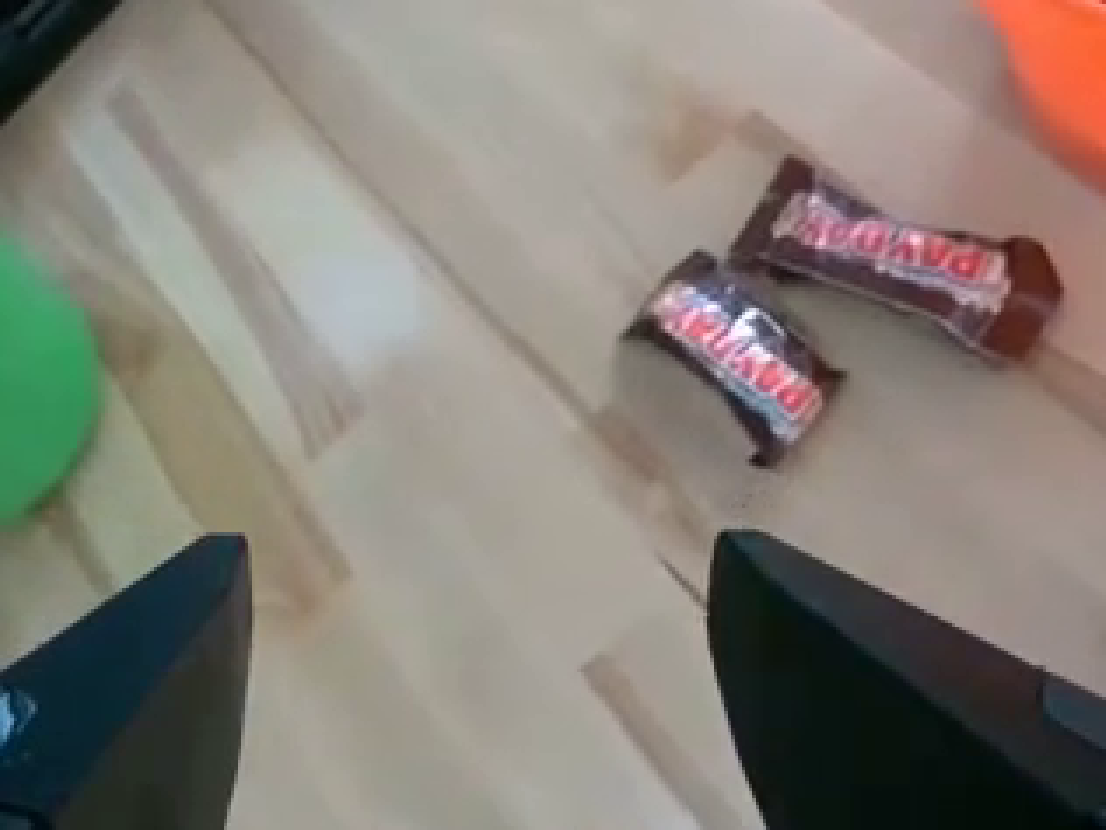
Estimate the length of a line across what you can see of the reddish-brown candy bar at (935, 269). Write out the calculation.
Physical size: about 9.4 cm
Endpoints: (760, 204), (1052, 313)
Apparent size = sqrt((1052 - 760)^2 + (313 - 204)^2) = 312 px
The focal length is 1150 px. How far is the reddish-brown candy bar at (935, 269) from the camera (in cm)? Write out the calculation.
Depth = focal length * physical size / apparent size = 1150 * 9.4 / 312 = 34.6 cm
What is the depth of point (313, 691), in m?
0.41
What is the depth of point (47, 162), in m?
0.57
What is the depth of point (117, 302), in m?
0.52
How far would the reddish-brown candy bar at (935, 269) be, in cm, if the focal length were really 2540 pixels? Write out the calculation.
Depth = focal length * physical size / apparent size = 2540 * 9.4 / 312 = 76.5 cm
